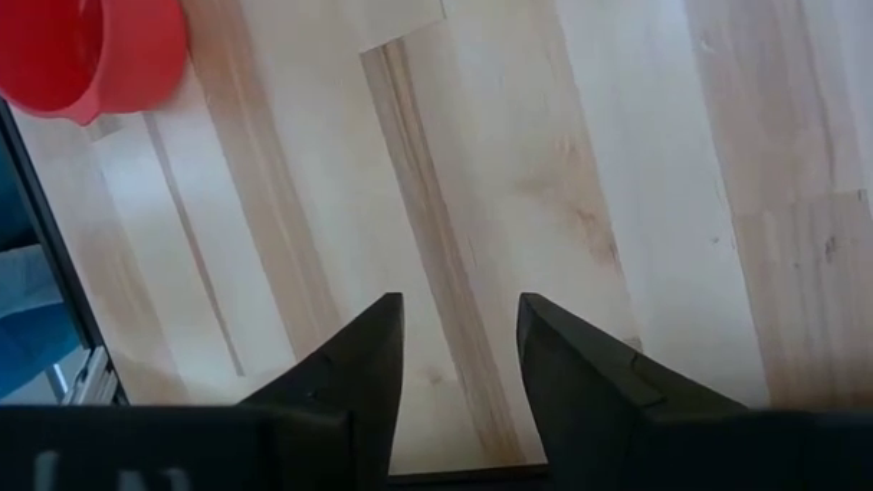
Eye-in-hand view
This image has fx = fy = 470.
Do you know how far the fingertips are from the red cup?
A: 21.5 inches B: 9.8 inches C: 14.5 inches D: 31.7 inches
B
